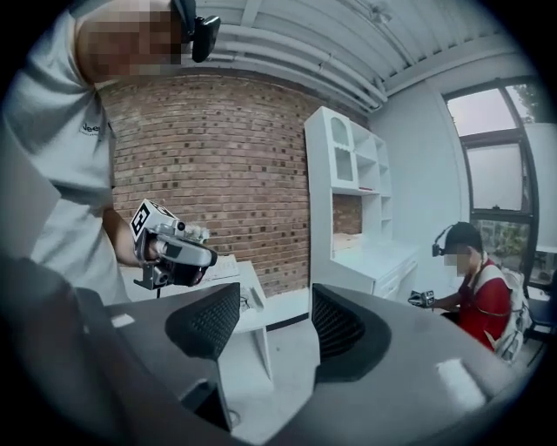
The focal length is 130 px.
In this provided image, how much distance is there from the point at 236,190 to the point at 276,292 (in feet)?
3.039

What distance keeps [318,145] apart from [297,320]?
5.157 ft

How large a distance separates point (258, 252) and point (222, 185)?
578mm

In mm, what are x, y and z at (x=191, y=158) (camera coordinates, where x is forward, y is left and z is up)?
(791, 615, 447)

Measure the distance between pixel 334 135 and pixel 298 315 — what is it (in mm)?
1644

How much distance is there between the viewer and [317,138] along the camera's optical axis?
0.905m

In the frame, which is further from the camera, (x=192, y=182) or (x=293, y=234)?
(x=293, y=234)

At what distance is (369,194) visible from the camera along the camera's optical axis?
3.824 feet

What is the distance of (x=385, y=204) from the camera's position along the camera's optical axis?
1.222 metres

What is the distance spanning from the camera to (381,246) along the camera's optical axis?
0.957 meters

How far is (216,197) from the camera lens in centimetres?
87.8

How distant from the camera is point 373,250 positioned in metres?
0.906

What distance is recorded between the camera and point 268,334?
3.161ft

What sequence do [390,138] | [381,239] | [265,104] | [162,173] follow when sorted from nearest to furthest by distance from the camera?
[162,173]
[265,104]
[381,239]
[390,138]

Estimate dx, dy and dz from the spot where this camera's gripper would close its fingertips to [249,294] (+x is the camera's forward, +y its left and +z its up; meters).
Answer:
(0.438, 0.123, -0.284)

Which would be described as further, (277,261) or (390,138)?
(390,138)

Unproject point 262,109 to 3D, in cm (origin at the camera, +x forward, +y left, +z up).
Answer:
(94.5, 13.6, 97.4)

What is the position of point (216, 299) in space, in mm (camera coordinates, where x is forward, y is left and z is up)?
(67, 37, -47)

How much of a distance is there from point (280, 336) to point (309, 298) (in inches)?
17.63

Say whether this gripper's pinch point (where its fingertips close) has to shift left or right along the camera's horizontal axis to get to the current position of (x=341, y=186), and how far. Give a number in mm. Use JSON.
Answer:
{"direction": "right", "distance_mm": 462}

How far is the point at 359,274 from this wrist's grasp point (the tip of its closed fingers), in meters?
0.761

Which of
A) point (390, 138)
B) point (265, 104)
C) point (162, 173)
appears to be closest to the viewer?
point (162, 173)

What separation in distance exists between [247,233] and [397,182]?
6.082 feet

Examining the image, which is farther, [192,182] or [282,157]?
[282,157]

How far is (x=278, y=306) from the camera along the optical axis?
3.537 ft

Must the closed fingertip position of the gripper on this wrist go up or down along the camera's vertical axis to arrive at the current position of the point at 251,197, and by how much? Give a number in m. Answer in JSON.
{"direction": "up", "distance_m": 0.229}

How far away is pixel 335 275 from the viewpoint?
0.832 metres
